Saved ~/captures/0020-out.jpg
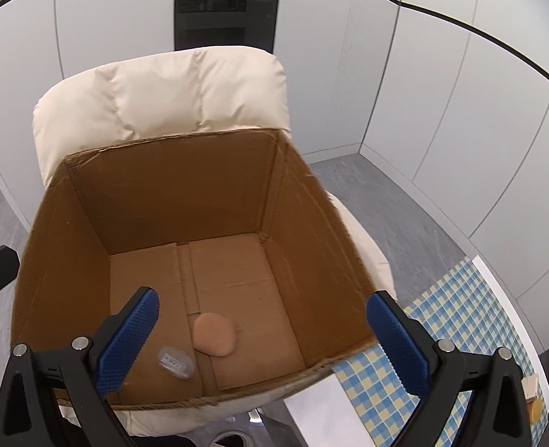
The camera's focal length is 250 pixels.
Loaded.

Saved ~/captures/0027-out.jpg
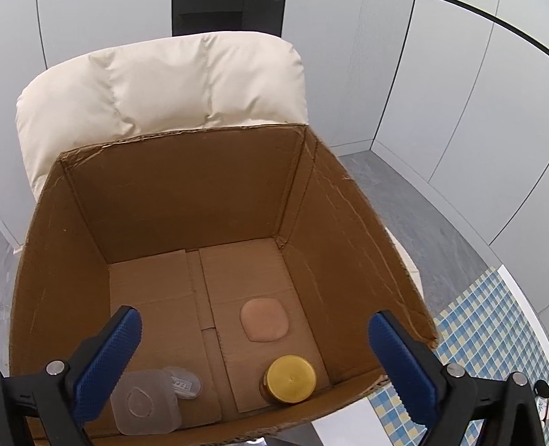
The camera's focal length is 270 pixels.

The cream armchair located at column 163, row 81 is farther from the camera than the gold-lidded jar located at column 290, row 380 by 12 cm.
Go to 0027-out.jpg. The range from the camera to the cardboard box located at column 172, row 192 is 32 cm.
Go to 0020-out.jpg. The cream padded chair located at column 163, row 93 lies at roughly 38 cm from the camera.
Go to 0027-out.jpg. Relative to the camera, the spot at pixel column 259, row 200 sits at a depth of 38 cm.
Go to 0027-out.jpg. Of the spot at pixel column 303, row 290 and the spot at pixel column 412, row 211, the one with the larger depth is the spot at pixel column 412, row 211.
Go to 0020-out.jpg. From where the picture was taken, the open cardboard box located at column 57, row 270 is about 19 cm away.
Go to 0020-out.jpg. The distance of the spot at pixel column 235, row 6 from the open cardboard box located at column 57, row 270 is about 87 cm.
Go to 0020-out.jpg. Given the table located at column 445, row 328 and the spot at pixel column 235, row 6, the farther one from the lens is the spot at pixel column 235, row 6.
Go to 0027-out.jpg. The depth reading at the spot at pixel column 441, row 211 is 126 cm.
